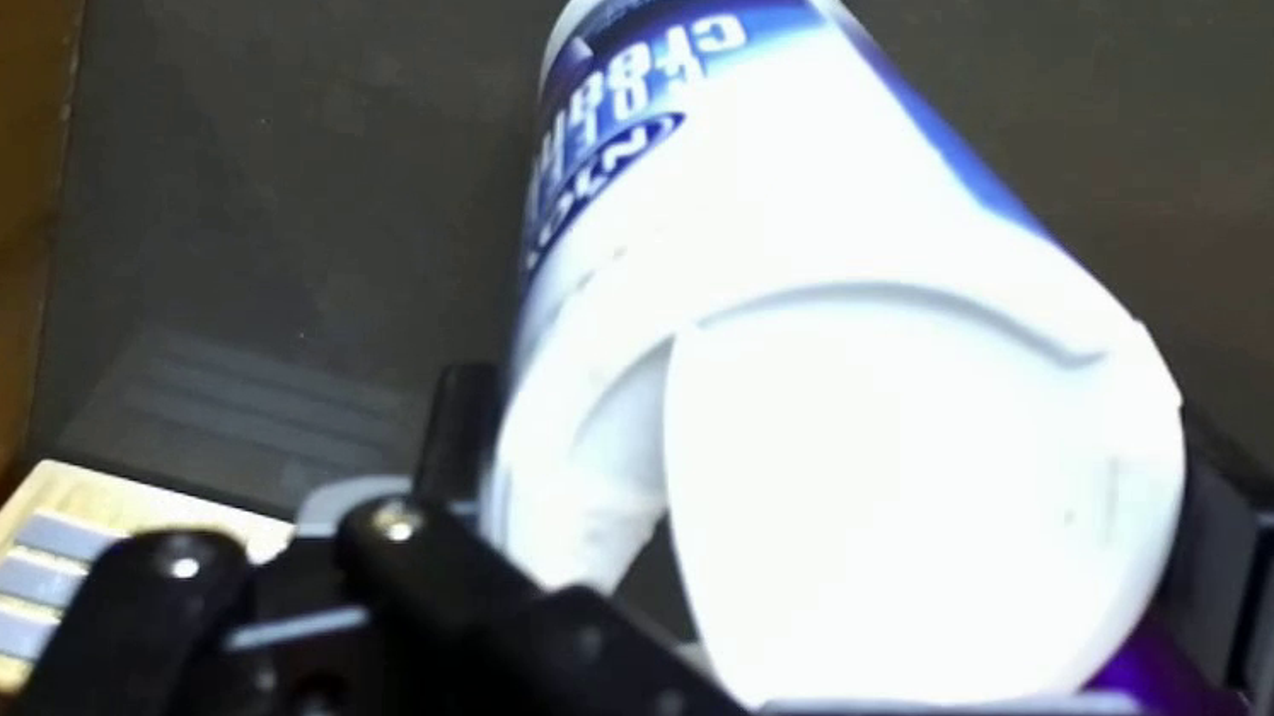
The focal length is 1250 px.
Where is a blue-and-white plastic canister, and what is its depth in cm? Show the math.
Position in the image: (834, 370)
Opposite edges: (525, 288), (1169, 375)
Size in pixels = √((1169 − 525)² + (375 − 288)²) = 650 px
True size ≈ 7.3 cm
Distance from the camera = focal length × true size ÷ size in pixels = 1250 × 7.3 ÷ 650 = 14.0 cm
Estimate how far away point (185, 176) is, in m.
0.338
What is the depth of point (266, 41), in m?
0.320
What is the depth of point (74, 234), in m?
0.348
